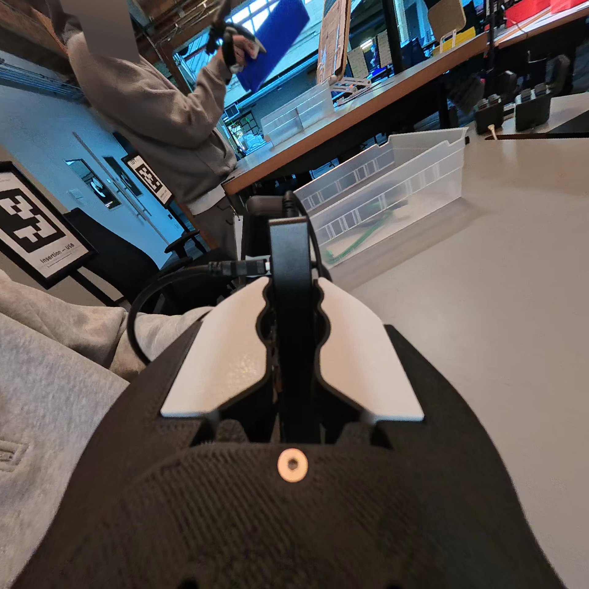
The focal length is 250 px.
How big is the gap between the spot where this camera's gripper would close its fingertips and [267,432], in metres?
0.097

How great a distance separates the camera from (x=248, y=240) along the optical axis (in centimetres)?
21.3

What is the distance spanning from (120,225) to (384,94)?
15.657 ft

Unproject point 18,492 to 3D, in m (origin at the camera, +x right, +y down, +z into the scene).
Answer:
(-0.212, 0.153, 0.190)

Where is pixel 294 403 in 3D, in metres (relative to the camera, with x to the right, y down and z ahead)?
(0.000, 0.062, 0.139)

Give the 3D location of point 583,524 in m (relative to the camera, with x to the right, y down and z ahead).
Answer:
(0.152, 0.121, 0.130)

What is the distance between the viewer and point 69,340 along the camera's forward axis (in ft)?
0.992

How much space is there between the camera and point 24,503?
0.189 metres

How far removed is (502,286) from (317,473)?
0.982 feet

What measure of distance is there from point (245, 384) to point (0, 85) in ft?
18.224

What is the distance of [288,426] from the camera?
14.1cm

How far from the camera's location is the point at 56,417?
9.06 inches

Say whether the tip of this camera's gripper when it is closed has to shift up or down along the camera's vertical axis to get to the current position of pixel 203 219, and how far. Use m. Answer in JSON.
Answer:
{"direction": "up", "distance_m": 0.307}

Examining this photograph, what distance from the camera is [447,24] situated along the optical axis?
6.255ft

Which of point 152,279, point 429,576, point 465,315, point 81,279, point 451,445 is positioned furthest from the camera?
point 152,279

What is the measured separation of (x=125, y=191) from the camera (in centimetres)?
464.6

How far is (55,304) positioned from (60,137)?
17.450ft

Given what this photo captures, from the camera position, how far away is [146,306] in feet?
3.829

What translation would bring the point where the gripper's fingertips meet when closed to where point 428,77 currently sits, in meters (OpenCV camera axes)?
(0.336, -0.537, 0.473)

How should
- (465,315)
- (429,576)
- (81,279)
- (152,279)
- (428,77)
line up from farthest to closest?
(152,279) > (81,279) > (428,77) > (465,315) > (429,576)

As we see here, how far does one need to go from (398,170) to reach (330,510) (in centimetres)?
41.1

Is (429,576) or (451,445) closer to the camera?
(429,576)

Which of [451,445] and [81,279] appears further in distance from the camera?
[81,279]

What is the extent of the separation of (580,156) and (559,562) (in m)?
0.491

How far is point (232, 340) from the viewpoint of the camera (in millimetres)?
86

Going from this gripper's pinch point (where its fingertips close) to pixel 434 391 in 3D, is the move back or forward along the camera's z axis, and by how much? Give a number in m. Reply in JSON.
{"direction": "back", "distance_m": 0.075}

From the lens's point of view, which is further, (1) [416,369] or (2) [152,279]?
(2) [152,279]
